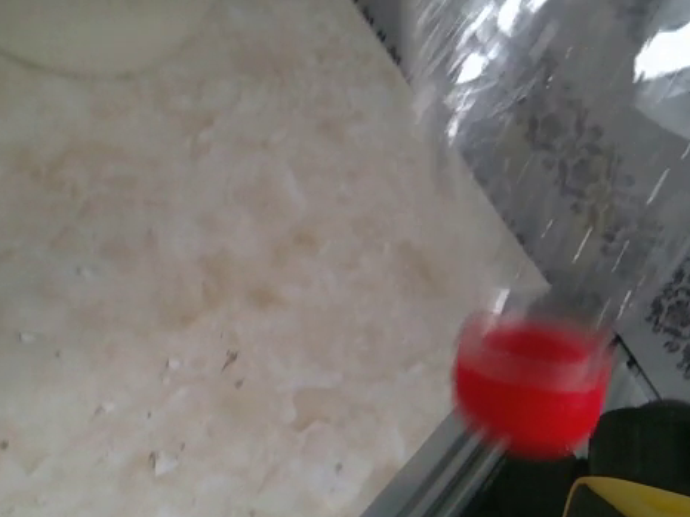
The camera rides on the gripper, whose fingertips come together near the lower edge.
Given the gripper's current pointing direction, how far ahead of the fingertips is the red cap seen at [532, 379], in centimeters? 3.2 centimeters
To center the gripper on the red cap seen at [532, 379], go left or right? Right
